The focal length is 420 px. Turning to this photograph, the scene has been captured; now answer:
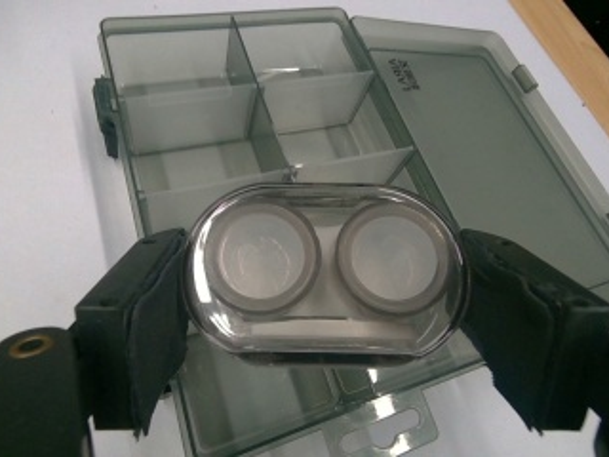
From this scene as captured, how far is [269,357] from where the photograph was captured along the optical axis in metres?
0.073

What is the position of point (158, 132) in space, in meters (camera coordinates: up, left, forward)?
(0.046, 0.070, 0.197)

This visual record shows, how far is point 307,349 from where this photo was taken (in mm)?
72

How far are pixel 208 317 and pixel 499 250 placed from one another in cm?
5.7

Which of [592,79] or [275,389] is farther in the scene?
[592,79]

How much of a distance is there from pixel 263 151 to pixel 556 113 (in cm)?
22.3

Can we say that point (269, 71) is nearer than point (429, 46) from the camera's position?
Yes

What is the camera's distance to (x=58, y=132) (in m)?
0.205

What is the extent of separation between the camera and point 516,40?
0.331 m

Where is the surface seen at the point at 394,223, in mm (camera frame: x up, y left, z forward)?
(1, -17, 81)

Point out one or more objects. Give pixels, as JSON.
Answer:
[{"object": "clear oval case", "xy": [324, 275]}]

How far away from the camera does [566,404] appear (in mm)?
67

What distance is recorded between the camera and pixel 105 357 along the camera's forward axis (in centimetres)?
6.1

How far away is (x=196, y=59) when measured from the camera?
8.74 inches

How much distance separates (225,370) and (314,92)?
0.457 ft

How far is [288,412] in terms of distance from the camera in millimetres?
175

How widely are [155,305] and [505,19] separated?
0.376m

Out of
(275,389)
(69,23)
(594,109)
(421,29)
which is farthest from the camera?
(594,109)
